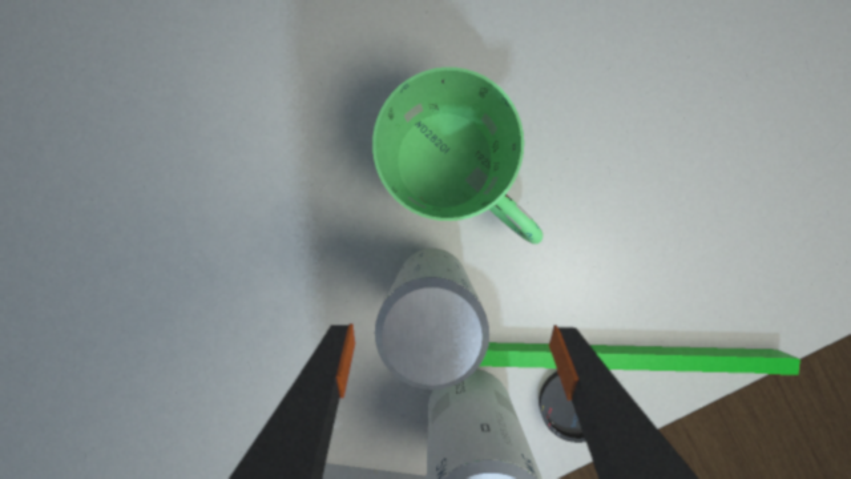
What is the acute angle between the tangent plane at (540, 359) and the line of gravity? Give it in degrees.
89

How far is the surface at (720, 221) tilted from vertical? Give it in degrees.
90

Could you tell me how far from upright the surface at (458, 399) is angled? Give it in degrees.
0

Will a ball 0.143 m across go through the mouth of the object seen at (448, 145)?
no

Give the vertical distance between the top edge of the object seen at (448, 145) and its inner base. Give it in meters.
0.076

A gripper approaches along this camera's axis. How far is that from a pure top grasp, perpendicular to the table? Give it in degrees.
5

